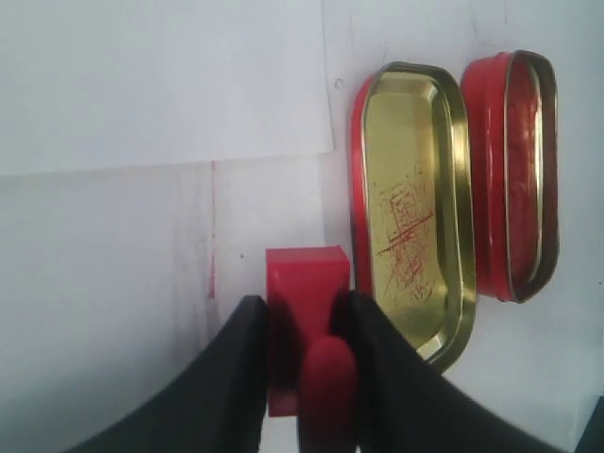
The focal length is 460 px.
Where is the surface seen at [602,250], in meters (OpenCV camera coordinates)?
(0.310, 0.046, 0.482)

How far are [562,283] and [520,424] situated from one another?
128mm

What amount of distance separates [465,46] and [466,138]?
2.20 inches

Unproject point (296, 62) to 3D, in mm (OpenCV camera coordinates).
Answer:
(-1, -48, 156)

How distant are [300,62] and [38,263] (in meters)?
0.100

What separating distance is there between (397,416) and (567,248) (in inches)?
15.14

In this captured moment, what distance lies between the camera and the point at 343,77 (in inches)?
6.82

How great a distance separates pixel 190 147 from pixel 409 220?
115mm

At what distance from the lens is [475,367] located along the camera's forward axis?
0.831ft

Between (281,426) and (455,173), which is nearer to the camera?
(281,426)

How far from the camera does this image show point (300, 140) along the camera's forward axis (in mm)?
157

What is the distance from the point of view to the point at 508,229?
0.231 meters

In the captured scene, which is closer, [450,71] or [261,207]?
[261,207]

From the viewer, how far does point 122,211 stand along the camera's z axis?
0.115 metres

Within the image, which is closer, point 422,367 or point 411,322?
point 422,367

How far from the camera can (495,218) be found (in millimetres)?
233

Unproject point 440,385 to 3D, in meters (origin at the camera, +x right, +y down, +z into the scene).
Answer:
(0.023, 0.030, 0.077)

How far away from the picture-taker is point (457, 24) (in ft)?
0.789

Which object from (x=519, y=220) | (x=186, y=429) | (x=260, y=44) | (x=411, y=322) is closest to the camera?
(x=186, y=429)

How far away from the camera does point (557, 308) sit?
37.1 cm

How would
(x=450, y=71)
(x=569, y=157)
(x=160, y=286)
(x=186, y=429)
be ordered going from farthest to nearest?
(x=569, y=157) → (x=450, y=71) → (x=160, y=286) → (x=186, y=429)

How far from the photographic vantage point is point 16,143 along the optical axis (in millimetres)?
99

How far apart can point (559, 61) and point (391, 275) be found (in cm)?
28.3
